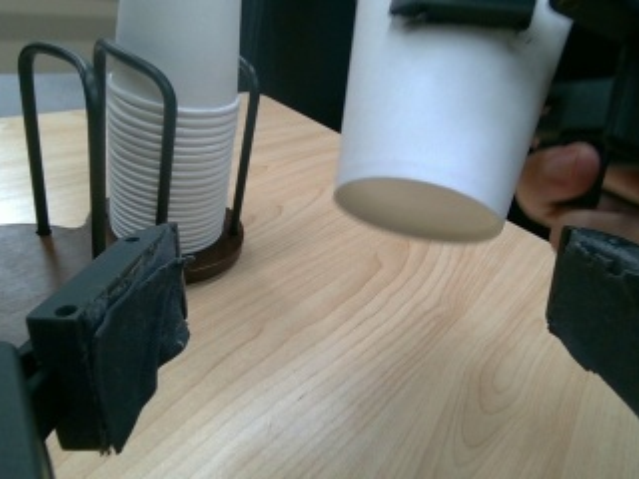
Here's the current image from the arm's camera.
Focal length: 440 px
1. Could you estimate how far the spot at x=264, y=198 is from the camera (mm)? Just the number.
398
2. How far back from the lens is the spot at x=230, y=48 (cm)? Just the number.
23.8
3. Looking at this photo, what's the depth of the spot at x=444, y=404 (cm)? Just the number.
25.1
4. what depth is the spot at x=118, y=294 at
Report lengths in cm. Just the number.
7.3
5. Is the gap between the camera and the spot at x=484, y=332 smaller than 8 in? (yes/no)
No.
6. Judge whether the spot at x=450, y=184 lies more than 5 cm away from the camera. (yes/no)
Yes.
